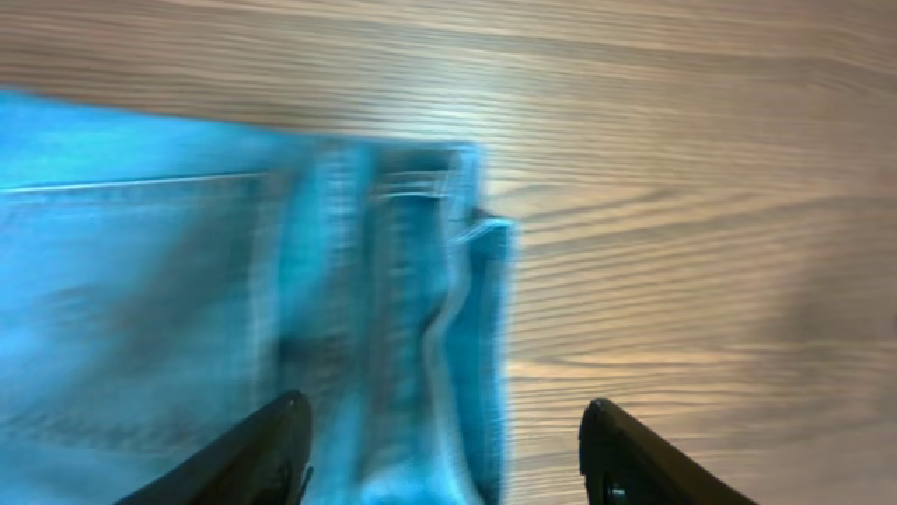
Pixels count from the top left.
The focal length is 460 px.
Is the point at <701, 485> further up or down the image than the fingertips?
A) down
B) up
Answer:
A) down
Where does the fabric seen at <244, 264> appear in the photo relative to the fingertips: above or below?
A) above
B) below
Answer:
A) above
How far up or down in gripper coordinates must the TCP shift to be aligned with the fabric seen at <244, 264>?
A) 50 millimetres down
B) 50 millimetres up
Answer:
A) 50 millimetres down
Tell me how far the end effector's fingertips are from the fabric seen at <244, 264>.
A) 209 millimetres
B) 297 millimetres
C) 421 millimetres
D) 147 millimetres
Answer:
A) 209 millimetres
